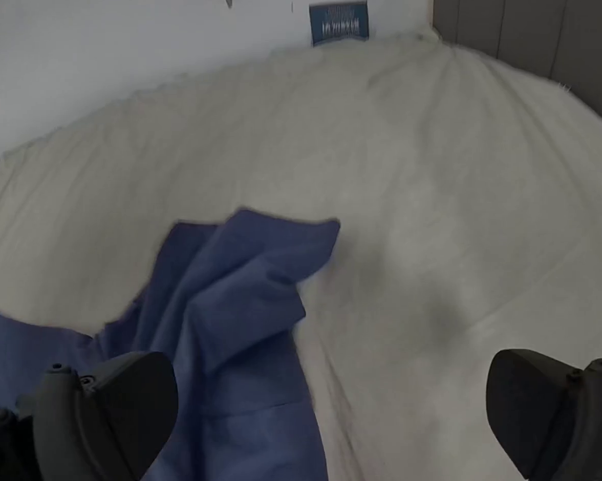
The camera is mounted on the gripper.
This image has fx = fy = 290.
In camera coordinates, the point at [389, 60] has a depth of 0.50 meters.
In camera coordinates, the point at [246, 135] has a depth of 0.37 meters.
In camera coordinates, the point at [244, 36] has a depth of 0.70 meters.
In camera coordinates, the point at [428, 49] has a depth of 0.53 meters.
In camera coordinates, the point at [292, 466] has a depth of 0.13 meters.
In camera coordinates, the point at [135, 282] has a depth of 0.24 meters.
